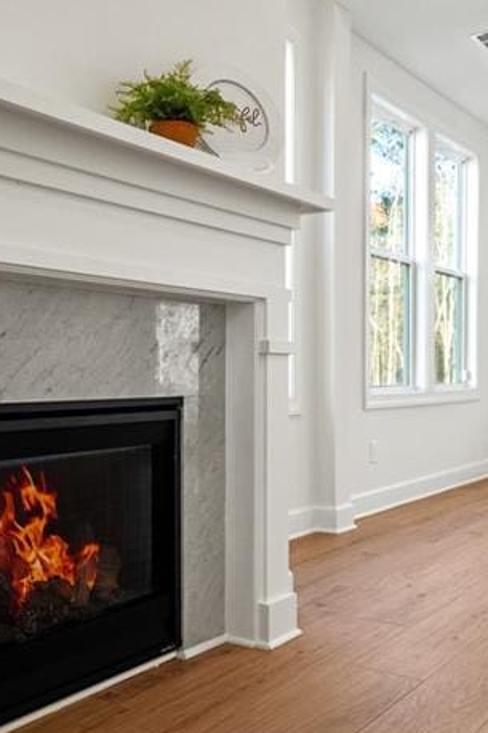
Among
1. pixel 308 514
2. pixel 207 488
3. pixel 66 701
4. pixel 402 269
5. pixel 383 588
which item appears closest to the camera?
pixel 66 701

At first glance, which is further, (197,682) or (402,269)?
(402,269)

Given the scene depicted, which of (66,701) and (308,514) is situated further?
(308,514)

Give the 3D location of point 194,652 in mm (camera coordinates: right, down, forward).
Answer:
(-136, 783, 2354)

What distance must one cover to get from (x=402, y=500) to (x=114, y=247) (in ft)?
11.8

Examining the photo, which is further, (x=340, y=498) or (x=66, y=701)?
(x=340, y=498)

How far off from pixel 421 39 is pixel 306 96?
36.8 inches

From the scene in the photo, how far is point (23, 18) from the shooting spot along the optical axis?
1.91 metres

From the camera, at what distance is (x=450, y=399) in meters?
5.91

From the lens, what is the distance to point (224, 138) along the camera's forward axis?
2.41 meters

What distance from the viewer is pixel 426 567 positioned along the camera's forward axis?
3.49 meters

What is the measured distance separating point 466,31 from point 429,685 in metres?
3.73

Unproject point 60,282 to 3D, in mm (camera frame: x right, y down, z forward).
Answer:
(-401, -182, 1889)

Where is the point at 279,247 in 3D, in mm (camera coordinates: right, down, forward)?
(103, -353, 2601)

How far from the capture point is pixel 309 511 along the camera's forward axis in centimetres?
428

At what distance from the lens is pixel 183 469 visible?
236 cm

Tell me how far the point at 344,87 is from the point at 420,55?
89cm

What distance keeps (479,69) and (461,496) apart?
261 cm

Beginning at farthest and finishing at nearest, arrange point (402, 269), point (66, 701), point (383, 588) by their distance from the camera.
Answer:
point (402, 269), point (383, 588), point (66, 701)

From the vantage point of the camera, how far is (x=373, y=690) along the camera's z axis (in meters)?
2.12

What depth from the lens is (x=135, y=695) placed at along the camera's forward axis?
205 cm

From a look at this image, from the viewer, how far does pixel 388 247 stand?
17.2 feet

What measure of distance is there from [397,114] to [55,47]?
11.9 feet
